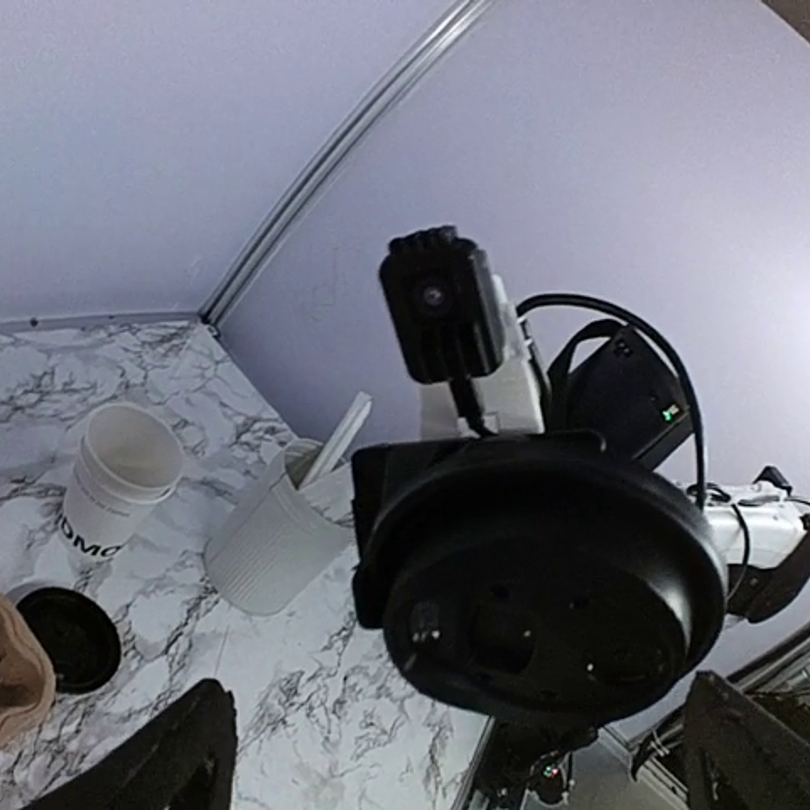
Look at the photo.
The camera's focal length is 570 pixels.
**Question:** If you covered the half of the photo that doesn't show the cup, which half would stay visible, left or right? Format: JSON
**Answer:** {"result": "left"}

**Question:** Is the right half of the image free of the black lid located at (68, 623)? Format: JSON
**Answer:** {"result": "yes"}

**Question:** Suppose the gripper grabbed at its current spot and missed the black lid; from the camera's view, was the black lid to the left or right of the miss? Format: JSON
**Answer:** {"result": "left"}

